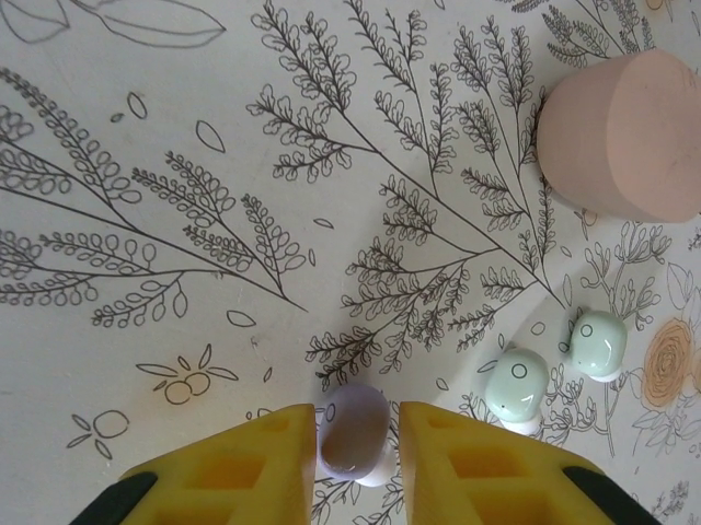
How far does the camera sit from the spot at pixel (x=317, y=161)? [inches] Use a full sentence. The spot at pixel (x=317, y=161) has a depth from the camera of 3.6 in.
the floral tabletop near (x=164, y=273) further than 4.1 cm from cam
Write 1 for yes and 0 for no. 1
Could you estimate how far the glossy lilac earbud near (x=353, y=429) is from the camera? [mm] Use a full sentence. In camera coordinates, the glossy lilac earbud near (x=353, y=429) has a depth of 94 mm.
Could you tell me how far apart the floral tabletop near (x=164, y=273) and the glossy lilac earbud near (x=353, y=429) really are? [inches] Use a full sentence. The actual distance between the floral tabletop near (x=164, y=273) and the glossy lilac earbud near (x=353, y=429) is close to 2.0 in.
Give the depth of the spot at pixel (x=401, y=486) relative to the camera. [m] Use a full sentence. The spot at pixel (x=401, y=486) lies at roughly 0.118 m from the camera.
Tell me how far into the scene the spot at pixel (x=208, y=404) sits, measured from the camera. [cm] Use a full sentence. The spot at pixel (x=208, y=404) lies at roughly 8.9 cm from the camera.
